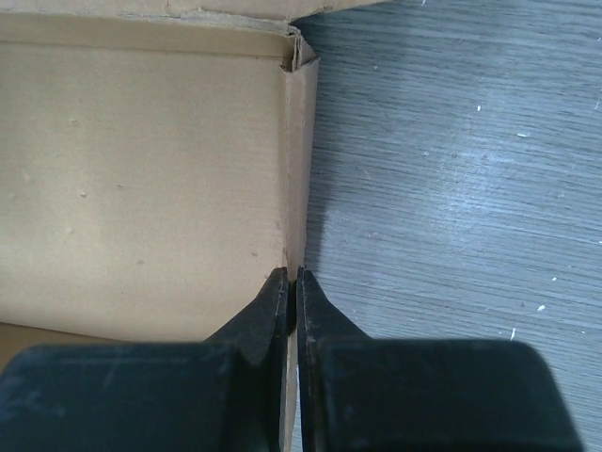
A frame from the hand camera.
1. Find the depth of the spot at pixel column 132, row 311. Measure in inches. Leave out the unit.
8.8
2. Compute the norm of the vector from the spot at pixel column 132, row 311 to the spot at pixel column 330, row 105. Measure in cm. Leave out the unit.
16.8
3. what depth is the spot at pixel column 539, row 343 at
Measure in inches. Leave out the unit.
7.7
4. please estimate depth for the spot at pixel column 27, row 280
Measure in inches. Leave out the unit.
8.9
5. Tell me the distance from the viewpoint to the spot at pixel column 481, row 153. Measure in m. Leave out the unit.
0.158
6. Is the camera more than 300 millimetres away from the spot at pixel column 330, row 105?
No
